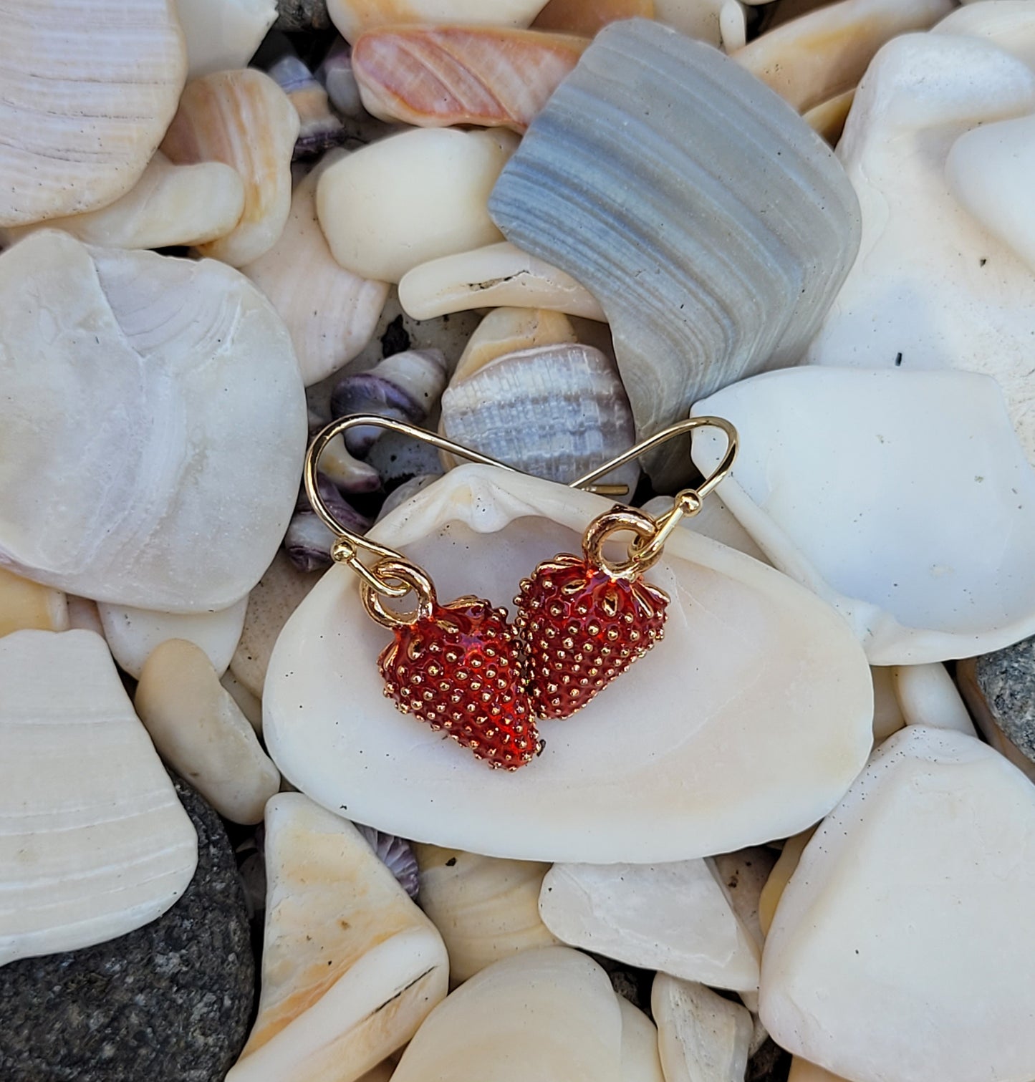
How much jaw opening does the large gray seashell require? Reply in plain English.
Just about 3.1 cm.

What's the length of the vector from the large gray seashell located at [681, 214] to the white clam shell located at [622, 742]? Reply in plain English.
Somewhere around 4.6 cm.

Give me the width of the red strawberry charm located at [465, 679], please. Reply in plain English.
About 1.1 cm.

Please tell me how long the white clam shell located at [622, 742] is. Reply in plain English.
My estimate is 5.1 cm.

Let me know the length of the red strawberry charm located at [465, 679]. Reply in plain English.
It's about 1.5 cm long.

please estimate depth for the white clam shell located at [622, 742]
Reply in plain English.
Around 13.4 cm.

what is distance of the red strawberry charm located at [465, 679] to the camera
Reply in plain English.
The red strawberry charm located at [465, 679] sits about 12.4 cm away.

